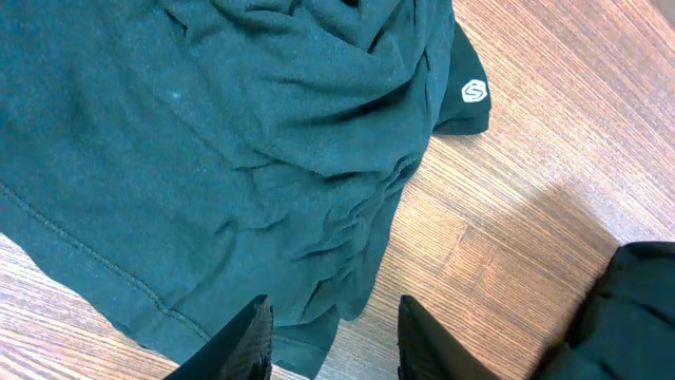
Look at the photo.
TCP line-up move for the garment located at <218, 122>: Left: 5.8 cm; up: 2.8 cm
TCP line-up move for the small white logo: Right: 10.3 cm; up: 2.8 cm
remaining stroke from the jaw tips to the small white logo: 19.2 cm
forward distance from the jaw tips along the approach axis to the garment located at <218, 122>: 9.4 cm
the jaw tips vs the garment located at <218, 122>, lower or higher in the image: Lower
